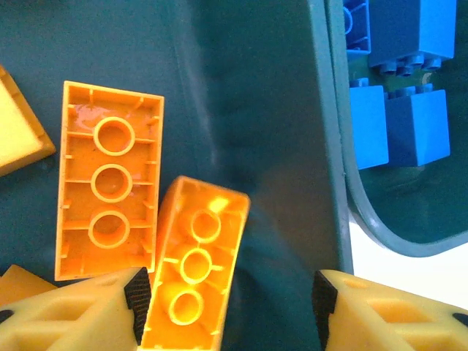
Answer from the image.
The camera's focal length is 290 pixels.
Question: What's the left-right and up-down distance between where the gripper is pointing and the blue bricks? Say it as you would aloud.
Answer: right by four inches, up by one inch

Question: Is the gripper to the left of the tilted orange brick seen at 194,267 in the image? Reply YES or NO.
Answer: NO

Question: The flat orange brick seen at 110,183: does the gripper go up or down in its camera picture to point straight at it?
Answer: up

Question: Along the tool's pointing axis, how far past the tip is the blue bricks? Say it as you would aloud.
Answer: three inches

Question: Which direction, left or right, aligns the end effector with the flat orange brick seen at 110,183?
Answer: left

